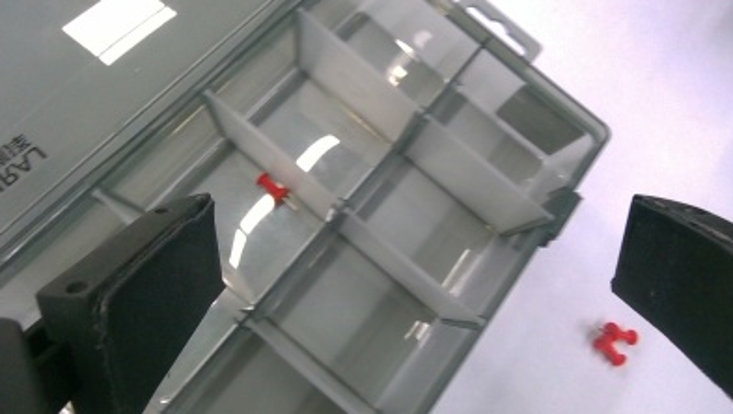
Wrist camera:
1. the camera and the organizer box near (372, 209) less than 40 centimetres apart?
yes
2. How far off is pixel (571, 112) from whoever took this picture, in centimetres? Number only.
17.0
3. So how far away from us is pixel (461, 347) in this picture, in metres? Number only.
0.138
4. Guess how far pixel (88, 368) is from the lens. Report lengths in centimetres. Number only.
5.7
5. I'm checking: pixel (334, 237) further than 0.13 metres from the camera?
yes
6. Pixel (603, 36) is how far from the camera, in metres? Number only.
0.230
